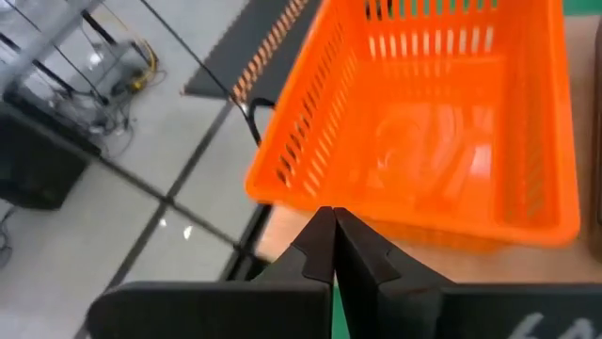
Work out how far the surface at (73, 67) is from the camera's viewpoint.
about 87.3 inches
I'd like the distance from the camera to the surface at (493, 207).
about 5.4 inches
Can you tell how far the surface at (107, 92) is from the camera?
about 80.9 inches
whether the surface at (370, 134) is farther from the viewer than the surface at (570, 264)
yes
